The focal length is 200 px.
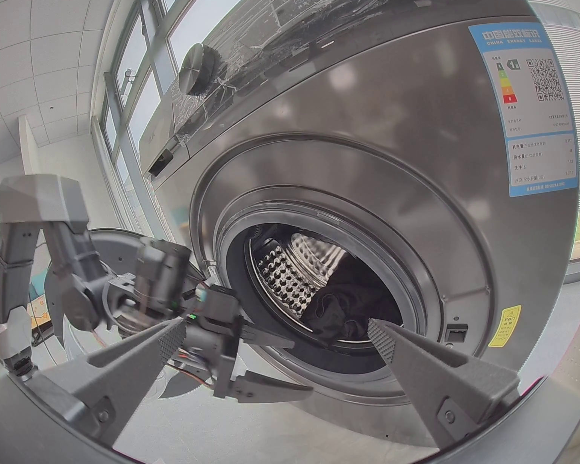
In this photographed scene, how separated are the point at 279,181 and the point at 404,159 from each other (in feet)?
0.365

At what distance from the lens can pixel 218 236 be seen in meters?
0.291

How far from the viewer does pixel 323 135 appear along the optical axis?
0.140m

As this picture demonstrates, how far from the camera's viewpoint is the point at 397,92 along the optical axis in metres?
0.100

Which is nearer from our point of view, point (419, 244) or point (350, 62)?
point (350, 62)

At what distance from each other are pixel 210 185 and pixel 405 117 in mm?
228

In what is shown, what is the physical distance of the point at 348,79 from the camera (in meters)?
0.109

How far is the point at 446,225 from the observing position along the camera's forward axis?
0.122 metres

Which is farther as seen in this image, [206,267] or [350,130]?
[206,267]

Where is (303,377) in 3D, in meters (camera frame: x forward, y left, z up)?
(0.357, -0.033, -0.305)

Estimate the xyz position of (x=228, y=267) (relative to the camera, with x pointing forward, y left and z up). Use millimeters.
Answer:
(319, 103, -60)

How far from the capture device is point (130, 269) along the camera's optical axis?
11.36 inches

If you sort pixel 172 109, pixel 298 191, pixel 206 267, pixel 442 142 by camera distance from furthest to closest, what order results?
pixel 206 267 > pixel 172 109 > pixel 298 191 > pixel 442 142

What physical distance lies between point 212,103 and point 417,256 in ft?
0.788

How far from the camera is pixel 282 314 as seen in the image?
408mm

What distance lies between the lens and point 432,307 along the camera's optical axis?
0.157 meters

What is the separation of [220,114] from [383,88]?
152 millimetres

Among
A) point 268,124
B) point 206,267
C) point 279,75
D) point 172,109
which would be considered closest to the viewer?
point 279,75

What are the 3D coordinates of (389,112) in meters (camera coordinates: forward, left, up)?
(0.108, -0.067, 0.077)

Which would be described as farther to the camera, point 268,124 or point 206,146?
point 206,146

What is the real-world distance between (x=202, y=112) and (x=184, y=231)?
240 millimetres

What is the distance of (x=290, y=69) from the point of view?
0.121 m
